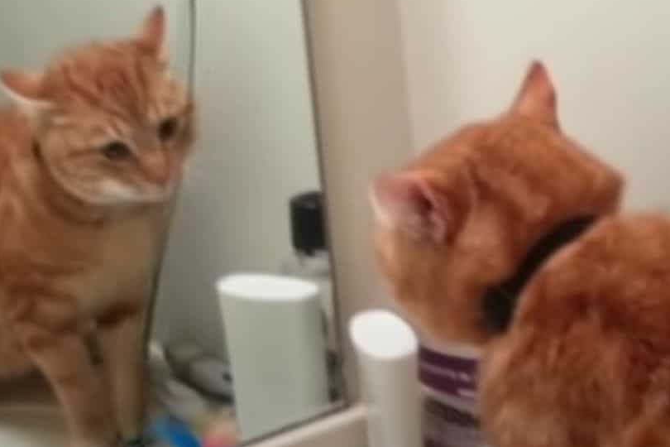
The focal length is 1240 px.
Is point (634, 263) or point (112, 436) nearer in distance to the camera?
point (634, 263)

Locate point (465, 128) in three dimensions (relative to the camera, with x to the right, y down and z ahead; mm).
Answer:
(77, -56, 740)

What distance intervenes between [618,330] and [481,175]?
0.12 meters

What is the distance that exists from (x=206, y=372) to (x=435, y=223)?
318 millimetres

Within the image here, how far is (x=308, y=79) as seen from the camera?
875 millimetres

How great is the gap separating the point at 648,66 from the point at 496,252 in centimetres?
16

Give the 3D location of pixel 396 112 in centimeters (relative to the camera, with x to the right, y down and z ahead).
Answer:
(4, -8, 90)

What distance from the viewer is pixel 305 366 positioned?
90cm

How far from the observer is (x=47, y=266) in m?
0.91

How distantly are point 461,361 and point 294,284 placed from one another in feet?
0.53

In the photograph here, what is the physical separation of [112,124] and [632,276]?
0.42 m

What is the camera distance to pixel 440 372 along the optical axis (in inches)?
32.1

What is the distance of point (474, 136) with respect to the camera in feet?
2.32

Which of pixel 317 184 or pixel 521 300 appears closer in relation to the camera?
pixel 521 300

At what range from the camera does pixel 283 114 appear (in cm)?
91

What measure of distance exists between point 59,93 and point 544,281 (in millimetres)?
418

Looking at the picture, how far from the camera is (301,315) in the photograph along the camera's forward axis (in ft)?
2.95

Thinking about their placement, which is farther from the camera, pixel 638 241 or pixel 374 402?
pixel 374 402

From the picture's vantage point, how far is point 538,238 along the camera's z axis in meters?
0.67

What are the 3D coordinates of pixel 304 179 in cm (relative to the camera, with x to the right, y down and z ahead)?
(-2, -3, 91)

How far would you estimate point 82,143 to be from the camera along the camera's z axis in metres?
0.88
